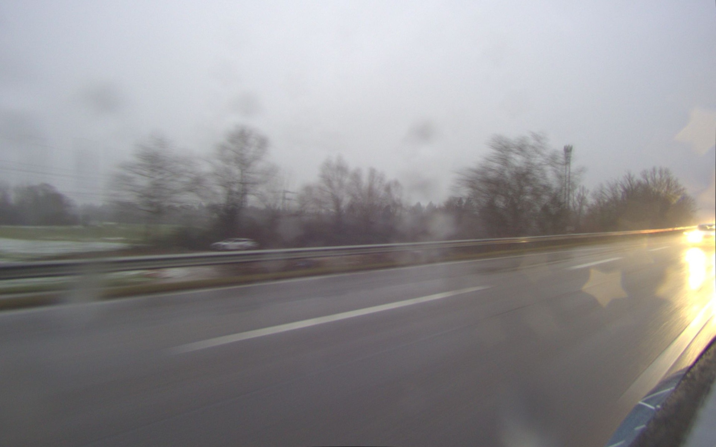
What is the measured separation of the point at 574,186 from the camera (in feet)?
102

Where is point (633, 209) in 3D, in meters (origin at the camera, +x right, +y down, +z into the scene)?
(36.40, -1.28, 48.12)

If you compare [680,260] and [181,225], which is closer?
[680,260]

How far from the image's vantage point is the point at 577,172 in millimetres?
30990

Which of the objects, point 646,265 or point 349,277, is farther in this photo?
point 646,265

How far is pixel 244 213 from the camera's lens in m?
52.1

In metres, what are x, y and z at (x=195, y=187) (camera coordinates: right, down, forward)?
(-19.91, -3.80, 46.68)

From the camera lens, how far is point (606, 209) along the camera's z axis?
48382mm

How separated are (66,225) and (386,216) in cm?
5587

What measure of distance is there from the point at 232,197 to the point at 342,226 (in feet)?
70.1

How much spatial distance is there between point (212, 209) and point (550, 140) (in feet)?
135

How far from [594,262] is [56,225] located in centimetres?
4046

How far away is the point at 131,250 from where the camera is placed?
39.0 m

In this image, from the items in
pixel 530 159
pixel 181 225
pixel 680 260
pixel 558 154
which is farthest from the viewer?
pixel 181 225

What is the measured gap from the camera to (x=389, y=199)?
71.1 metres

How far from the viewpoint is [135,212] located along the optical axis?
3769cm

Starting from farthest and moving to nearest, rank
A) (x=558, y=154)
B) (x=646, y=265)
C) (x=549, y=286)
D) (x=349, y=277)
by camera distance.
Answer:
(x=558, y=154)
(x=646, y=265)
(x=349, y=277)
(x=549, y=286)

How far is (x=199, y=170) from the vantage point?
5142cm

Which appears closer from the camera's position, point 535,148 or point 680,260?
point 680,260

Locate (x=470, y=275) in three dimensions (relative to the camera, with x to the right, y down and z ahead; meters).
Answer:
(3.27, 1.53, 10.34)

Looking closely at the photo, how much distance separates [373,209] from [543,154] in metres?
47.5

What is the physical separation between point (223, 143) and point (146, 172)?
12.0 m

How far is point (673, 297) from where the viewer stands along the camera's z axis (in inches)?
287
